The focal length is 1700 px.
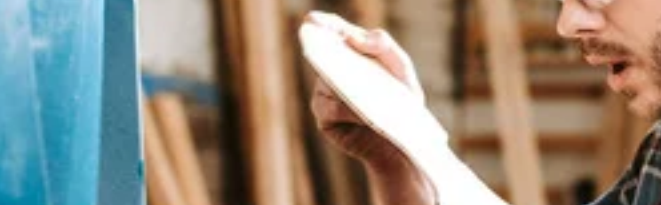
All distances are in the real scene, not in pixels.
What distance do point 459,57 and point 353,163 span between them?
5.59 ft

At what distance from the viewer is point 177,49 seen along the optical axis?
4.38 m

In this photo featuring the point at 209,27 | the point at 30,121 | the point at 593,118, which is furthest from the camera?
the point at 593,118

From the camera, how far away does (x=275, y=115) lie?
173 inches

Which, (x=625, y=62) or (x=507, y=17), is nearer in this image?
(x=625, y=62)

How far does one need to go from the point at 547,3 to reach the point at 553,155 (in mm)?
590

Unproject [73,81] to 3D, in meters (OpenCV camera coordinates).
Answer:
(-0.19, -0.02, 1.25)

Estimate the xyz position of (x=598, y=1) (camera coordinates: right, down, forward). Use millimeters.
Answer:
(244, -92, 1543)

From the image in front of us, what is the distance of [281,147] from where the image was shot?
438cm

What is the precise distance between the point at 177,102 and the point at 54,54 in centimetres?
290

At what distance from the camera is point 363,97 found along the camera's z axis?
1.50 m

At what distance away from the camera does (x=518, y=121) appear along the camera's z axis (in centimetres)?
512

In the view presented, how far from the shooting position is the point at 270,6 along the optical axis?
4386mm

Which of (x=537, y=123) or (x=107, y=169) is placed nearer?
(x=107, y=169)

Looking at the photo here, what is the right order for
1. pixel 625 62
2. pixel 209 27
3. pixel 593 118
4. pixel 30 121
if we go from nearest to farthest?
pixel 30 121 < pixel 625 62 < pixel 209 27 < pixel 593 118

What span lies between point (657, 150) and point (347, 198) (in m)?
3.13

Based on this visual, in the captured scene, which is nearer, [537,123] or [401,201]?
[401,201]

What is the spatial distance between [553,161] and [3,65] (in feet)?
18.2

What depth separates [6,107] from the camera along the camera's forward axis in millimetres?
1159

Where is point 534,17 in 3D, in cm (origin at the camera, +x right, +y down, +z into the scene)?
(79, -33, 656)

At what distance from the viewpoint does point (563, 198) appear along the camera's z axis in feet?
21.4

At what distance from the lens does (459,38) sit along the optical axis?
647 centimetres

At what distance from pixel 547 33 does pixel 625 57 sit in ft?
16.2
